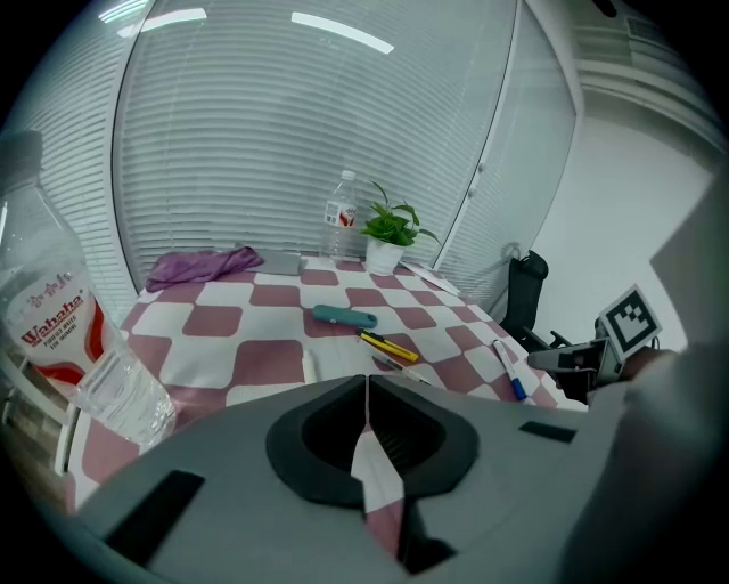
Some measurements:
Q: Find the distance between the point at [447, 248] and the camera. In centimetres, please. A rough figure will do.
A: 68 centimetres.
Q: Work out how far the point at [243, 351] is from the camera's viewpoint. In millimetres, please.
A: 182 millimetres.
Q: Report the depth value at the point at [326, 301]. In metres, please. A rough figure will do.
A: 0.31 metres.
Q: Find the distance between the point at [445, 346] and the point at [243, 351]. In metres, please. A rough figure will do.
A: 0.32 metres.
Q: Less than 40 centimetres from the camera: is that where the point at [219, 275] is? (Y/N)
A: Y.
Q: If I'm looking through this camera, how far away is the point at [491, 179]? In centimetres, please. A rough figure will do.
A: 59 centimetres.
